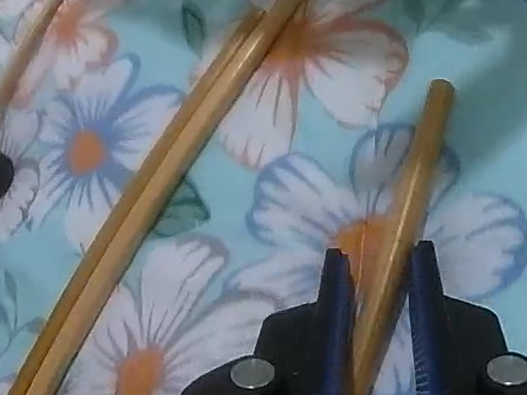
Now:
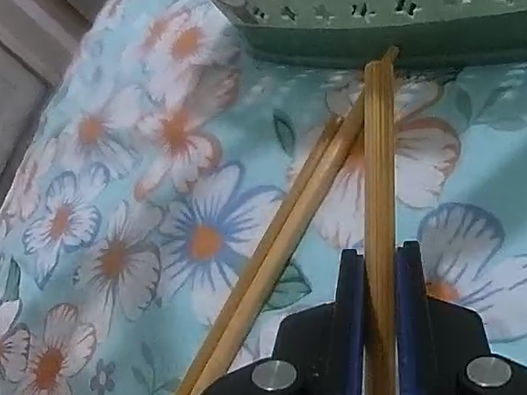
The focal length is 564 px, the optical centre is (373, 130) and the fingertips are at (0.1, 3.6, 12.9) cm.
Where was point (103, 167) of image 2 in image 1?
out of view
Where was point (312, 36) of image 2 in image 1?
out of view
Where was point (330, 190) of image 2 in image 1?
[241, 95]
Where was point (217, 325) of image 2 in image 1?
[92, 252]
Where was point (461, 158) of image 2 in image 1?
[409, 69]
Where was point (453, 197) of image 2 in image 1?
[397, 116]
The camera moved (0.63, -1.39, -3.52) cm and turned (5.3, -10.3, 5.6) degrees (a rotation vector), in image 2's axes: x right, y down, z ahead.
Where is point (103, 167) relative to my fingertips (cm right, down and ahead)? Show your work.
Match in image 1: out of view, so can't triangulate
Estimated depth ≈ 27.7 cm
Right of the camera ≈ -14.5 cm
Down from the camera ≈ 2.0 cm
Offset = (right, down, depth) - fingertips = (-14.5, 2.0, 27.7) - (0.1, 3.6, 12.9) = (-14.6, -1.6, 14.8) cm
Between the fingers? no
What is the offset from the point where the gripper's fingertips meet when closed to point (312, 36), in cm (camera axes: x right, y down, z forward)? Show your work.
Match in image 1: out of view, so can't triangulate
Estimated depth ≈ 23.2 cm
Right of the camera = (x - centre x) · depth / focal length = (312 - 373) · 23.2 / 564 = -2.5 cm
Down from the camera = (y - centre y) · depth / focal length = (36 - 130) · 23.2 / 564 = -3.9 cm
Offset = (right, down, depth) - fingertips = (-2.5, -3.9, 23.2) - (0.1, 3.6, 12.9) = (-2.6, -7.5, 10.3) cm
Between the fingers? no
